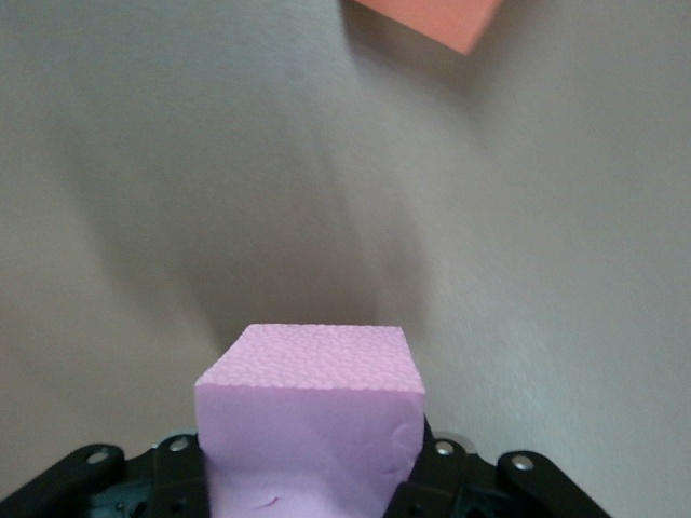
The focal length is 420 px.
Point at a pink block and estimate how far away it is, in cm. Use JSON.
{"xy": [310, 410], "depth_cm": 10.7}
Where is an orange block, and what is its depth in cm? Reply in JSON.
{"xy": [455, 22], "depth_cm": 14.7}
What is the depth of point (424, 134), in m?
0.17
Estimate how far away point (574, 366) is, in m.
0.18
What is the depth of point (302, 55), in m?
0.17
